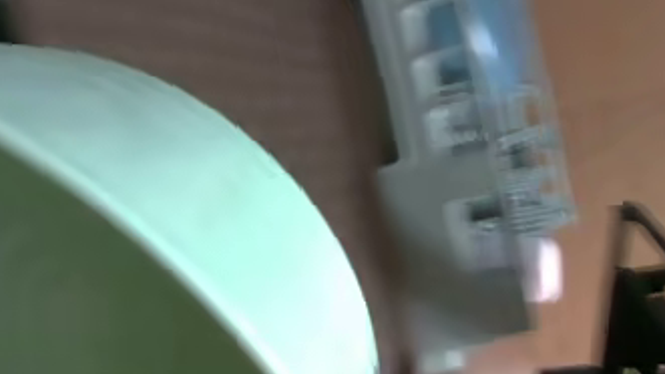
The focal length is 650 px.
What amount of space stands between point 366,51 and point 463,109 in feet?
0.286

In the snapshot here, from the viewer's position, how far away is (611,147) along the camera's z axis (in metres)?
0.976

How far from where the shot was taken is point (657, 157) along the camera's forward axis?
0.950 meters

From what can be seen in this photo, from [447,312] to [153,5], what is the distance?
31.8cm

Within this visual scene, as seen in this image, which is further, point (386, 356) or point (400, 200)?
point (400, 200)

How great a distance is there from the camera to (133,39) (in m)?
0.294

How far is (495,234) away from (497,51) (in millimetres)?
190

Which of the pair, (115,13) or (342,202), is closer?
(115,13)

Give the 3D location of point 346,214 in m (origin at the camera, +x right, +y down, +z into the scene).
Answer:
(0.011, 0.019, 0.457)

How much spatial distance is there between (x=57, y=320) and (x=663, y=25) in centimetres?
100.6

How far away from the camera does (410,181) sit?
50.3cm

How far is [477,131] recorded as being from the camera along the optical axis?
0.483 metres

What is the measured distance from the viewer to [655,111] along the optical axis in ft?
3.098

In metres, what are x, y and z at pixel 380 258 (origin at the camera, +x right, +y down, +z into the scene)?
(0.037, 0.054, 0.496)

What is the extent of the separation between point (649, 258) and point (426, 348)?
187mm

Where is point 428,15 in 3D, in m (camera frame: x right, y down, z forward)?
(0.073, -0.129, 0.486)

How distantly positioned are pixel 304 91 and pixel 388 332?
184 millimetres

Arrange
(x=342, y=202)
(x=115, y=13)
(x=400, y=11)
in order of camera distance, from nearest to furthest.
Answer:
(x=115, y=13), (x=342, y=202), (x=400, y=11)

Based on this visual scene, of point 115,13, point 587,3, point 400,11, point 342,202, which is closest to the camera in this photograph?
point 115,13

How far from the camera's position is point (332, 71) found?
19.36 inches

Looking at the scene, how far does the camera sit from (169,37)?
318 mm

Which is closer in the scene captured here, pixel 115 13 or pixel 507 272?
pixel 115 13

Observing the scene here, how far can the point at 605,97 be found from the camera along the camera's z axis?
3.187 ft
